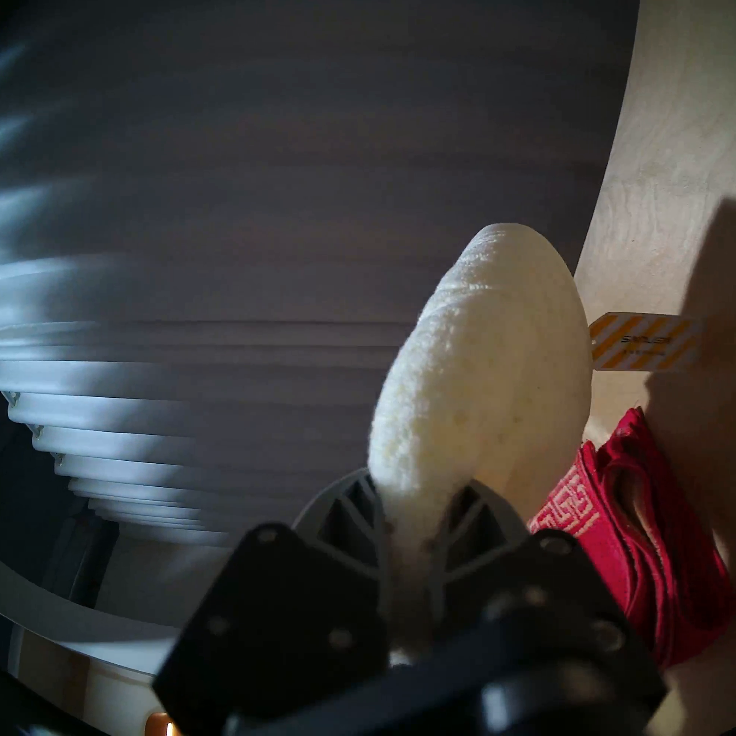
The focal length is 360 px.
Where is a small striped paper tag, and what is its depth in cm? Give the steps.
Position in the image: (647, 342)
Edge pixels: (645, 371), (646, 313)
Size in the image = sqrt((646 - 645)^2 + (371 - 313)^2) = 58 px
True size ≈ 3.8 cm
Distance = focal length * true size / size in the image = 360 * 3.8 / 58 = 23.6 cm
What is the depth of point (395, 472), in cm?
9.9
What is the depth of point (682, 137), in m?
0.216
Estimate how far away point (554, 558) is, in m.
0.071
